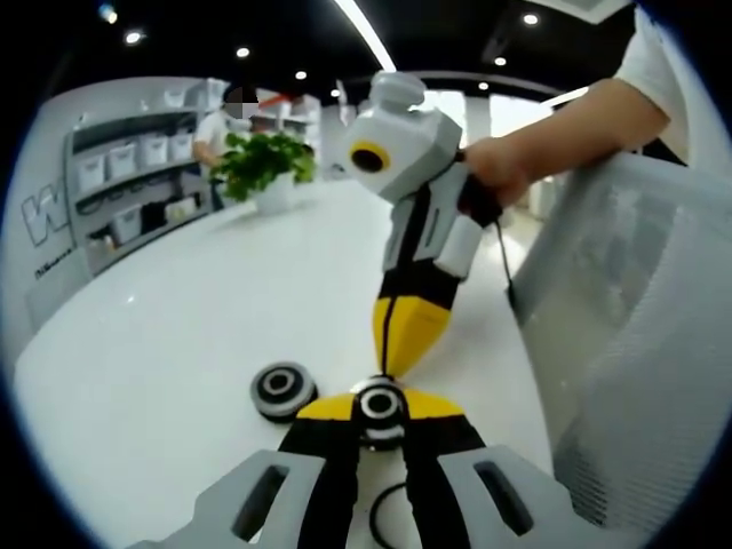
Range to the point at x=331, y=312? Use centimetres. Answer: 23.0 cm from the camera.
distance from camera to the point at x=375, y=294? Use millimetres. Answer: Somewhere near 255 mm.
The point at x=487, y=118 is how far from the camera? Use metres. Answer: Depth: 3.752 m.
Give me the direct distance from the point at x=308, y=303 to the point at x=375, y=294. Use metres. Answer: Approximately 0.071 m.
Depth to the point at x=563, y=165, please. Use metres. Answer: 0.148 m, roughly.
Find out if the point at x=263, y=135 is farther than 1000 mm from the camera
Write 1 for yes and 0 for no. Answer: 0
